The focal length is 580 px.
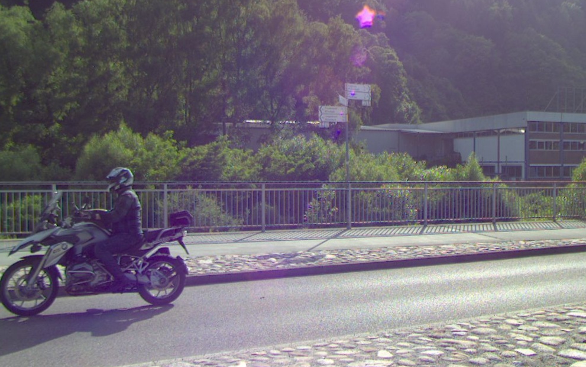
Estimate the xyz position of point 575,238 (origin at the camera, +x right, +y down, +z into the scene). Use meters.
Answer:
(6.71, 1.26, 13.56)

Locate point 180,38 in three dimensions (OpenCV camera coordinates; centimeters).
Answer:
(-1341, -1658, 6996)

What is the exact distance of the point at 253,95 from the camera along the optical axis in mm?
72771

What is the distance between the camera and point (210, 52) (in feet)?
231

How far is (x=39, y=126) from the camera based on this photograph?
68.3 metres

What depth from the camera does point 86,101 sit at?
68694mm

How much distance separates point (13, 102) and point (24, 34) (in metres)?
7.84

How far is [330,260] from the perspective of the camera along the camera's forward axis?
10.2m

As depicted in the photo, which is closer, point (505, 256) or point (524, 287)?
point (524, 287)

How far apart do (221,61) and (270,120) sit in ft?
31.3

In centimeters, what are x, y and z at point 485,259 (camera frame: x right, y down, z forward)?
(373, 142, 1117)

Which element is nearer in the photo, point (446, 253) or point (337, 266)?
point (337, 266)

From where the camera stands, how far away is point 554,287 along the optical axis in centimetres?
829

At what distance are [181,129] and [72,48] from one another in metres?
15.9

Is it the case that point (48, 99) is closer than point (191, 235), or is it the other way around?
point (191, 235)

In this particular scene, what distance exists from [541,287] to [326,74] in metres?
72.7

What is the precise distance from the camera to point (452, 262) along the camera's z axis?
10.9 meters

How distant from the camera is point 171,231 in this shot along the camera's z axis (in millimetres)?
7539

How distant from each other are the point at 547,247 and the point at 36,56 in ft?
212

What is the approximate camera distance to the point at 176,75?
73486mm

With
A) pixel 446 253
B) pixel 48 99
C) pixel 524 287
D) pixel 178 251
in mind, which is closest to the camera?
pixel 178 251

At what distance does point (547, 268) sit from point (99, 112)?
64.9 m

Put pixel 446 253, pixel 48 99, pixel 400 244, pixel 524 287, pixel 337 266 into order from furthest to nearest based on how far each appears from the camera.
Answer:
1. pixel 48 99
2. pixel 400 244
3. pixel 446 253
4. pixel 337 266
5. pixel 524 287
